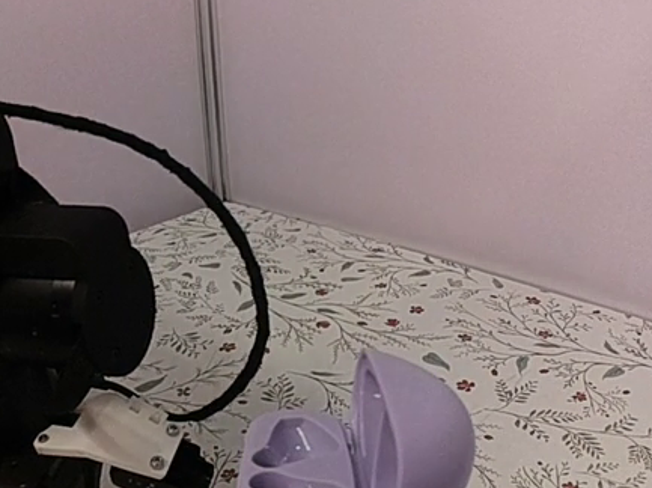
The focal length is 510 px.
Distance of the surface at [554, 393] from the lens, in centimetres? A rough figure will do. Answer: Its depth is about 42 centimetres.
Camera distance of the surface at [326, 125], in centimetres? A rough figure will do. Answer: 79 centimetres.
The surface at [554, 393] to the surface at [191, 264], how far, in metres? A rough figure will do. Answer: I'd say 0.49 metres.
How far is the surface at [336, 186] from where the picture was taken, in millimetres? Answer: It's roughly 816 millimetres from the lens.
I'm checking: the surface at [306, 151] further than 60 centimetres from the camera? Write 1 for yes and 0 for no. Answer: 1
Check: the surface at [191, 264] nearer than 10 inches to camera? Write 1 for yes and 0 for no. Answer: 0
